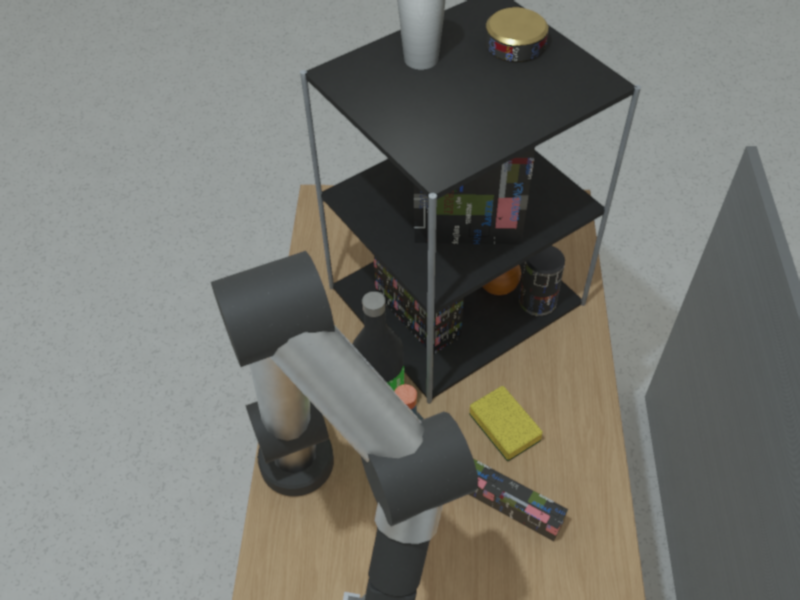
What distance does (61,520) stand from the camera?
2.108 metres

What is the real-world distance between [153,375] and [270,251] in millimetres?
542

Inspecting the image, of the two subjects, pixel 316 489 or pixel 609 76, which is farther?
pixel 316 489

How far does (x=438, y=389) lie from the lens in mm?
1381

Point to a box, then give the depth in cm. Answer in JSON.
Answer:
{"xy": [519, 502], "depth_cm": 121.9}

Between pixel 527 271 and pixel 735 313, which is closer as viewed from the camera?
pixel 527 271

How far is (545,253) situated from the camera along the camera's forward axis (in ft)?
4.583

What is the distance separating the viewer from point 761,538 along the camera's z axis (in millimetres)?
1465

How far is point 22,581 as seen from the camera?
2.014 meters

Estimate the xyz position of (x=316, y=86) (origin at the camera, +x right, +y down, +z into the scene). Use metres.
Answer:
(-0.113, -0.290, 1.141)

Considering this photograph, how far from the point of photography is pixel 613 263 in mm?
2589

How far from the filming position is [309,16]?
11.236 ft

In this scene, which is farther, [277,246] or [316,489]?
[277,246]

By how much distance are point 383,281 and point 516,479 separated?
40.0 centimetres

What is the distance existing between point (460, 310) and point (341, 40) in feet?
7.310

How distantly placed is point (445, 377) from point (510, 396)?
115 mm

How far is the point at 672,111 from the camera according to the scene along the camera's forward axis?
118.94 inches

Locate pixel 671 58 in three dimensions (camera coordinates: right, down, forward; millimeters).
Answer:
(1039, -924, 3210)
